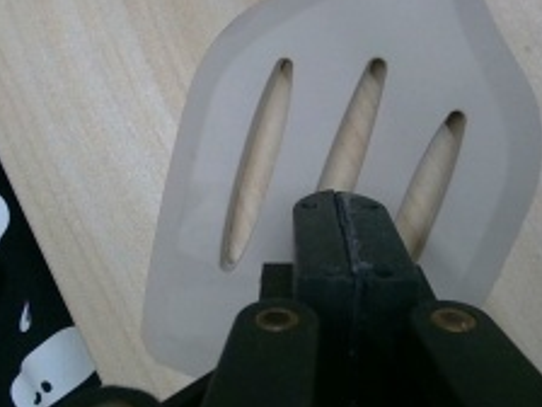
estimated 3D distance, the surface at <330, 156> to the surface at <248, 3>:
4.0 cm.
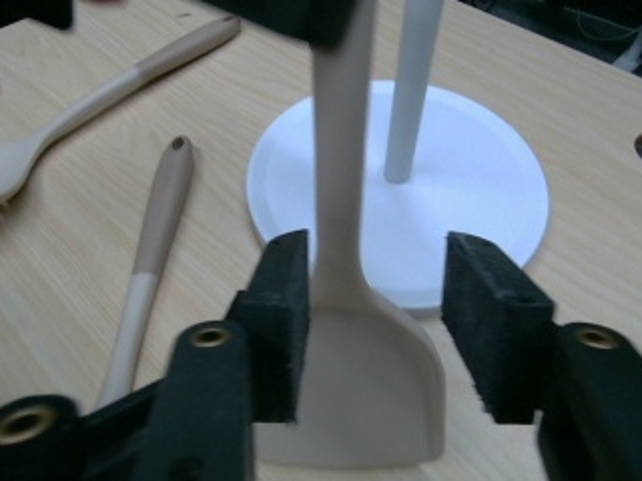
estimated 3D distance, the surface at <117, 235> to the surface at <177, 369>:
25.9 cm.
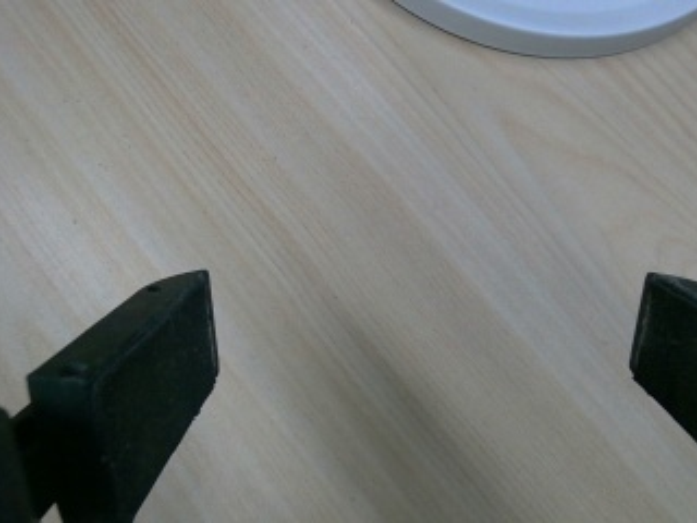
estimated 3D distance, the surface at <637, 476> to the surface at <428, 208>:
11.5 cm.
